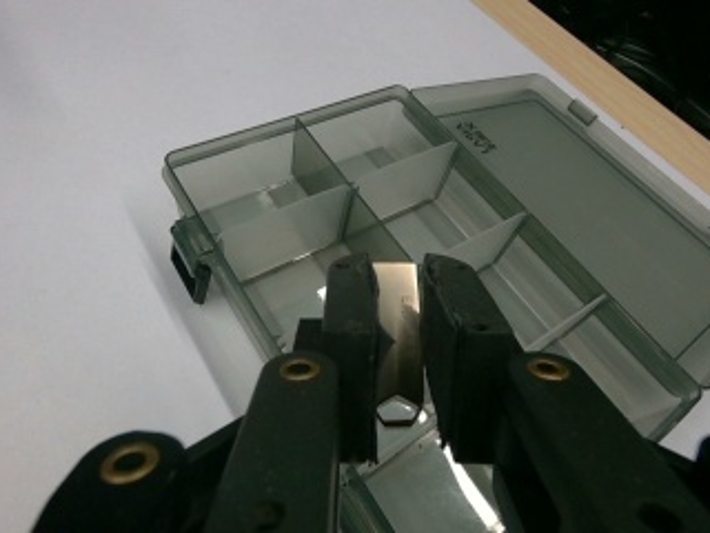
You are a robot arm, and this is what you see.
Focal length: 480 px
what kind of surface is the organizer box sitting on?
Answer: It's on a plain white surface.
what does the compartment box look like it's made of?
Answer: It looks like see-through, grey-green tinted plastic.
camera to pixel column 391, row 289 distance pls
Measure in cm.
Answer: ~9.7 cm
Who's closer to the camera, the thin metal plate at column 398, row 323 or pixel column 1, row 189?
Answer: the thin metal plate at column 398, row 323
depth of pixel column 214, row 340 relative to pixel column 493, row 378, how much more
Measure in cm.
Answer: ~13.0 cm
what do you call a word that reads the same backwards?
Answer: a palindrome
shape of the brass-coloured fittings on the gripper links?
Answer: round rings
